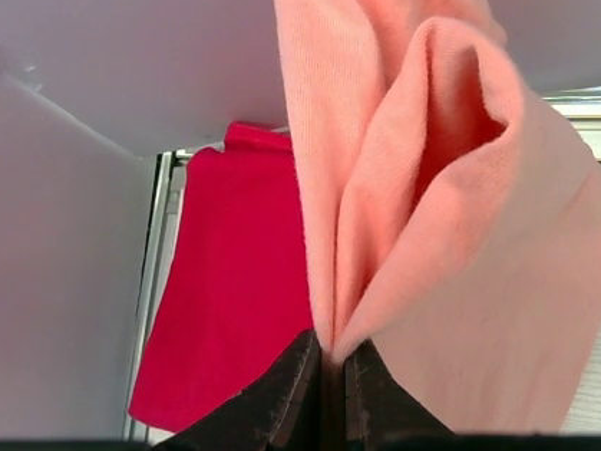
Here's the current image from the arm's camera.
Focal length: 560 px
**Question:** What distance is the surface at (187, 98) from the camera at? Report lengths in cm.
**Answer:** 40.4 cm

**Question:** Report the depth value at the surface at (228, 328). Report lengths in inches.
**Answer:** 15.2 in

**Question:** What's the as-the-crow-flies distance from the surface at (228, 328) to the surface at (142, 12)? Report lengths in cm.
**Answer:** 19.8 cm

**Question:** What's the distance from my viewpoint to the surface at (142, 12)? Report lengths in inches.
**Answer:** 12.2 in

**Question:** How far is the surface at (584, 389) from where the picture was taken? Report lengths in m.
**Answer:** 0.307 m

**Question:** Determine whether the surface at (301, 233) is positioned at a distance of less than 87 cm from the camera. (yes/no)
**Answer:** yes

